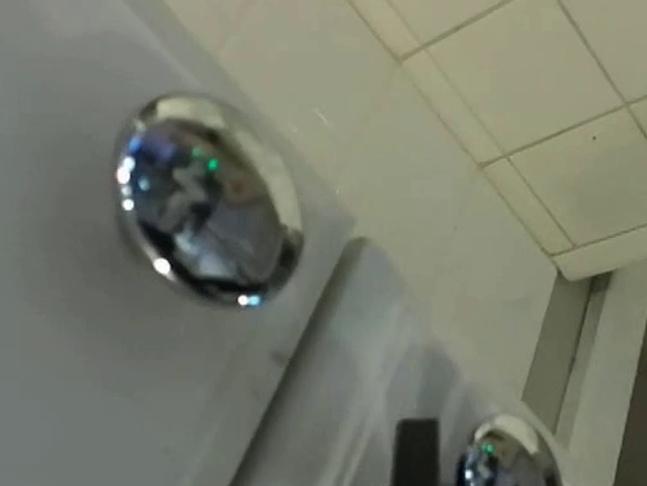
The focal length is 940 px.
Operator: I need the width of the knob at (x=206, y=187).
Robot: 3.2 cm
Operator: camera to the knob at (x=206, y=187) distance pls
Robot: 13.8 cm
